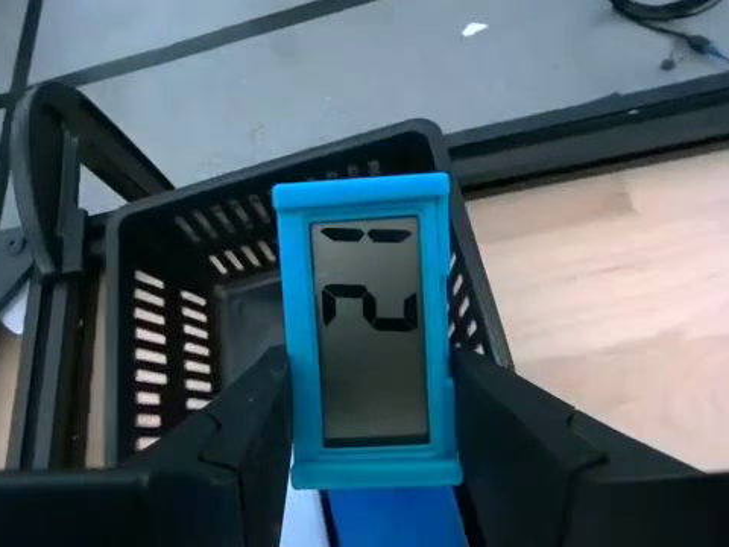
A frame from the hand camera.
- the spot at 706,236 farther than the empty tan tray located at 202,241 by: not in frame
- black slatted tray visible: yes
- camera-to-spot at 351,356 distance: 10.2 cm
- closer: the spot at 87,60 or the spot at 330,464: the spot at 330,464
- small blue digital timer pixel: 365,327
